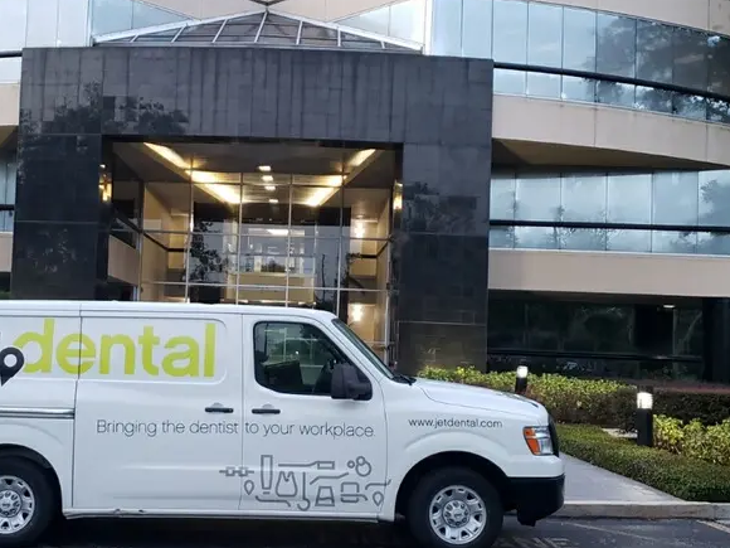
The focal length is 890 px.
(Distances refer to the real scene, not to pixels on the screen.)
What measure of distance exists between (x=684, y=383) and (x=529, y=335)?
6856 mm

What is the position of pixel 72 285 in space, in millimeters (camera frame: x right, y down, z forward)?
(-7030, 269, 20923)

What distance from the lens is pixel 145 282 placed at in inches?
998

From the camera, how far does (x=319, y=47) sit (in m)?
22.6

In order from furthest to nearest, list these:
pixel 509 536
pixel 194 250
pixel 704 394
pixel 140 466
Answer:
1. pixel 194 250
2. pixel 704 394
3. pixel 509 536
4. pixel 140 466

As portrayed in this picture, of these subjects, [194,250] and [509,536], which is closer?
[509,536]

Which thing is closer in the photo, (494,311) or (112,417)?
(112,417)

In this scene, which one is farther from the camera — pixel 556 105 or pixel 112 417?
pixel 556 105

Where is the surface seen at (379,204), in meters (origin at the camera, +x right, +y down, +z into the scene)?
(0.40, -2.03, 26.39)

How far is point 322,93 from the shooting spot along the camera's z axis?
21.7m

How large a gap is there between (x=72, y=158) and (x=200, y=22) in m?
6.39

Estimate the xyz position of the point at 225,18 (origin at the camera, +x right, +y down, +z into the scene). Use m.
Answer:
(-4.03, -7.39, 25.65)

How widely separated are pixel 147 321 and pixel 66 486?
1410 millimetres

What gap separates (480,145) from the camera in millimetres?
22119

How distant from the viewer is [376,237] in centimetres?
2554

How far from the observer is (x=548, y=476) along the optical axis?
6964mm

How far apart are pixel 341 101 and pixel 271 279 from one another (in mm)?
5997

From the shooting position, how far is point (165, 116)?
21.4 meters

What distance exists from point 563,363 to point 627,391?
12.1m

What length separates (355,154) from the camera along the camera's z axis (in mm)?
23632

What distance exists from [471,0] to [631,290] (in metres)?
8.71

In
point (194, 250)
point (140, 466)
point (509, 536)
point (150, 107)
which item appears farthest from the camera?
point (194, 250)

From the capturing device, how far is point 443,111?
22.1 meters
